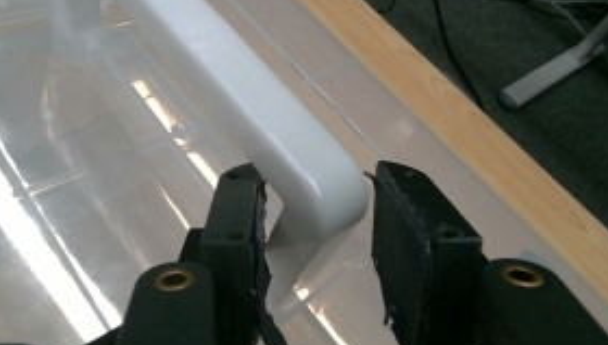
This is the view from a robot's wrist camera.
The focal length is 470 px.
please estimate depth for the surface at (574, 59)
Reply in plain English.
Maybe 1526 mm.
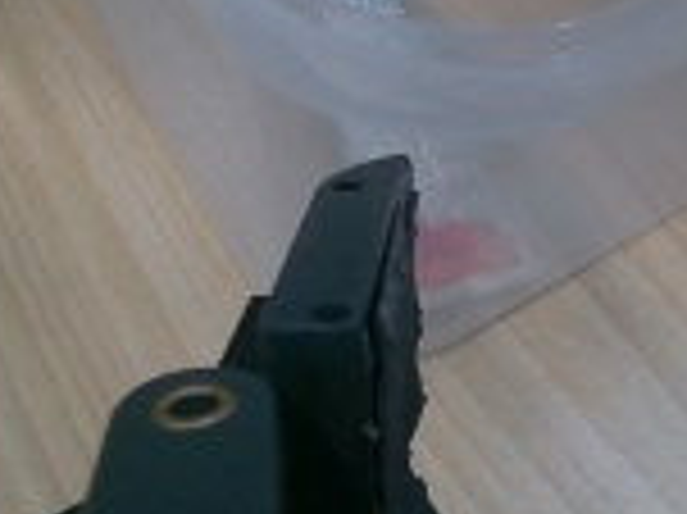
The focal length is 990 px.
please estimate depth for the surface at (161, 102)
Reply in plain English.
Maybe 225 mm.
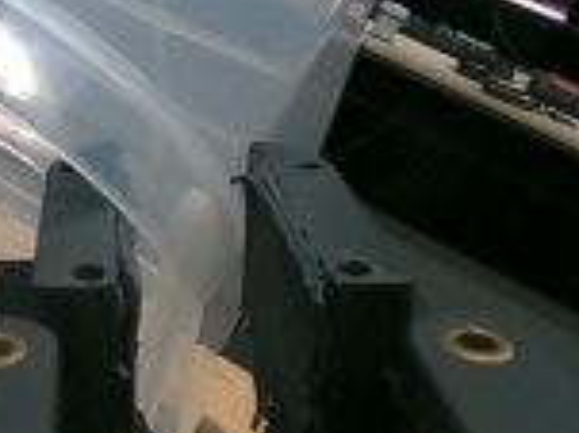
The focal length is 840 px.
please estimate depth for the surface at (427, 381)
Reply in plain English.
Maybe 75 mm.
